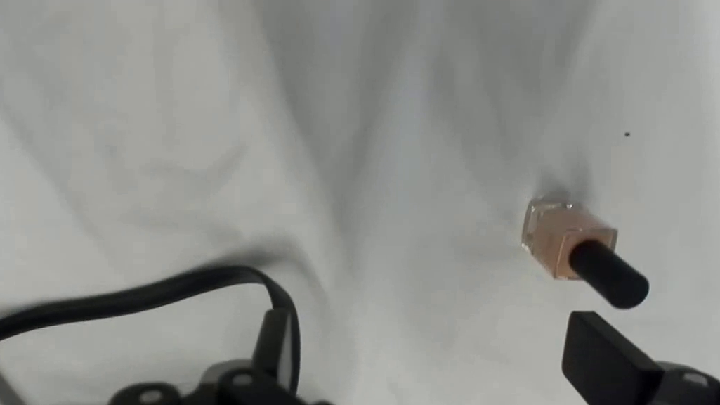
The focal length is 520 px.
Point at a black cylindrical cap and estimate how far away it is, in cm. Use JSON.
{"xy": [600, 268], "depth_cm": 22.2}
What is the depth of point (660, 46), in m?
0.25
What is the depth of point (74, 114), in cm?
25.3
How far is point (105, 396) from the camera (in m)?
0.33
